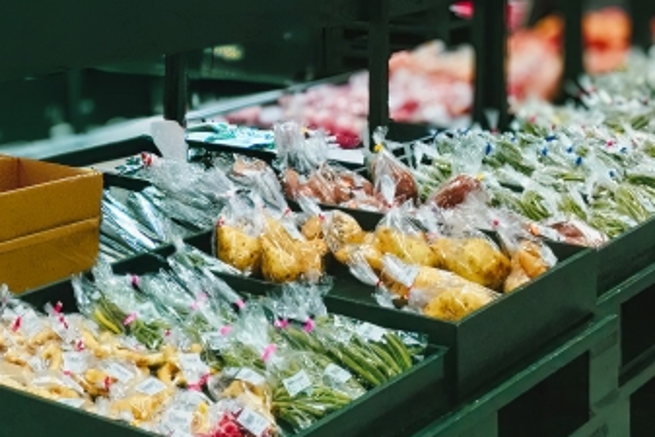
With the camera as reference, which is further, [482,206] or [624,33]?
[624,33]

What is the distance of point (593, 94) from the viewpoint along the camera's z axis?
4482mm

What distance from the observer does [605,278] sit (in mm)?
2965

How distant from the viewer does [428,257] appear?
283 centimetres

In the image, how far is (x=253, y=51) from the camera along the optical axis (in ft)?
16.2

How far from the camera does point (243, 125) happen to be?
160 inches

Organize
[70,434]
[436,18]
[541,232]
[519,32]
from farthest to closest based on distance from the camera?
[519,32]
[436,18]
[541,232]
[70,434]

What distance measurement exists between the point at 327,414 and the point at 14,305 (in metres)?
0.65

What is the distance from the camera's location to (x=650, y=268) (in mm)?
3106

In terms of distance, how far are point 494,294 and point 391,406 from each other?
528mm

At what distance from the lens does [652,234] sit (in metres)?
3.14

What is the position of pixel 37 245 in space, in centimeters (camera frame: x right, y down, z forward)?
(-58, 6, 268)

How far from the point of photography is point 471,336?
2.42 metres

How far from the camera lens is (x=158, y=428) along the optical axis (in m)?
2.12

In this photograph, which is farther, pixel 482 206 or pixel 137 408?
pixel 482 206

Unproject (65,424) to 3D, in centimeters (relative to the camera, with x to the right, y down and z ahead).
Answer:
(-40, 31, 206)

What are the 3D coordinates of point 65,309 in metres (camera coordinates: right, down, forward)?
(-0.51, 0.18, 2.61)

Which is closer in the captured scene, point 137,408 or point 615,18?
point 137,408

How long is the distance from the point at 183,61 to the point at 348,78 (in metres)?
1.73

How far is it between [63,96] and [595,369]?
3502 mm

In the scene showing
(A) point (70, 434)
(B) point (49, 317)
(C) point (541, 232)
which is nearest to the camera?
(A) point (70, 434)

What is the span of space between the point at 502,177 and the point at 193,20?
96 cm

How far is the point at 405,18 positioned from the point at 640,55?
1.60m
